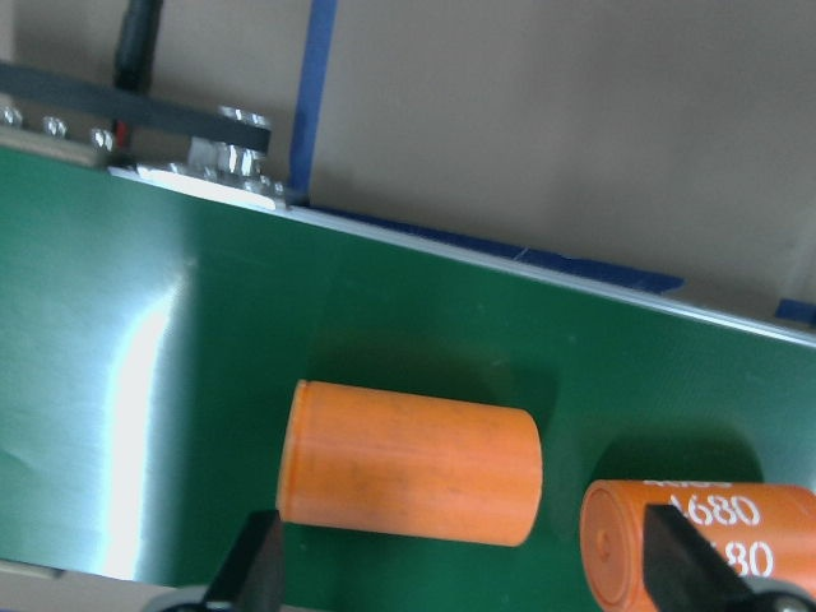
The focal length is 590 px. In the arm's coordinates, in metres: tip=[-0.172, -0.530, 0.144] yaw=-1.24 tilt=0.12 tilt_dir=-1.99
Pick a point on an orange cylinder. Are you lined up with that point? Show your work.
Orange cylinder: pixel (384, 462)
Spot straight below the gripper: (437, 450)
Offset right in the picture ~ -0.018 m
Offset up in the picture ~ -0.003 m
Picture right, in the arm's axes = (cos(yaw), sin(yaw)) = (cos(-1.24), sin(-1.24)) = (0.325, -0.946)
Picture up, in the arm's axes = (-sin(yaw), cos(yaw)) = (0.946, 0.325)
Move = offset right * picture right + offset up * picture up = -0.018 * (0.325, -0.946) + (-0.003) * (0.946, 0.325) = (-0.009, 0.016) m
Goal = tip + move = (-0.172, -0.530) + (-0.009, 0.016) = (-0.181, -0.514) m
Length of the move = sqrt((-0.009)**2 + 0.016**2) = 0.018 m
Lined up (within 0.02 m)? 0.018 < 0.02, so yes
